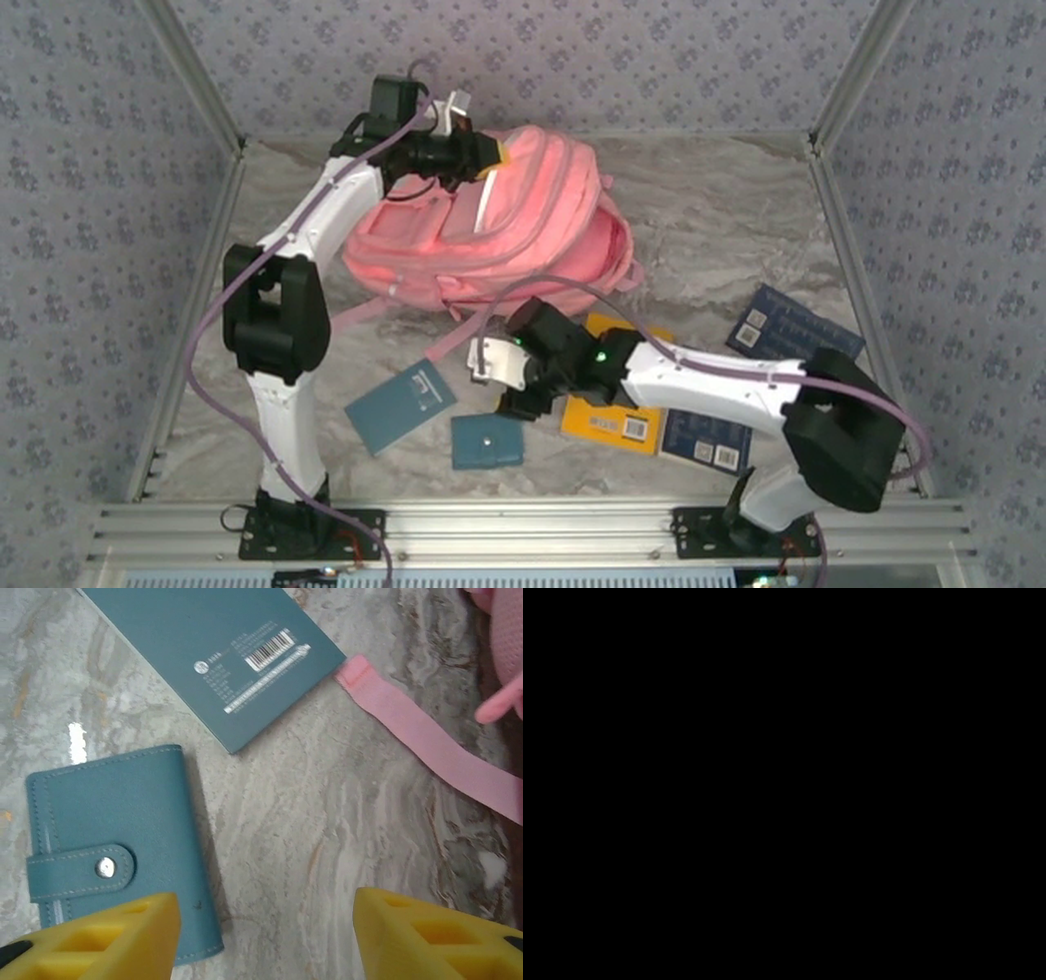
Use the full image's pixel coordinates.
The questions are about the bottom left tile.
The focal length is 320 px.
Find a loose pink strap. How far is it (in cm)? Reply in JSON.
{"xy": [425, 747], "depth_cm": 19.5}
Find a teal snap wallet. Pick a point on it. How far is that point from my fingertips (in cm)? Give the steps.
Where the fingertips would meet: pixel (266, 904), depth ≈ 9.3 cm
Teal snap wallet: pixel (115, 849), depth ≈ 14.9 cm
Forward = object depth − fingertip depth = 14.9 − 9.3 = 5.6 cm
Right of the fingertips ≈ -7.0 cm
Down from the fingertips ≈ -0.5 cm
Straight-line distance = √(forward² + right² + down²) = √(5.6² + (-7.0)² + (-0.5)²) = 9.0 cm
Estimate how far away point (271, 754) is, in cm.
18.6
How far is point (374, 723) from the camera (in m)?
0.198
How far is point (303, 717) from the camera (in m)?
0.193
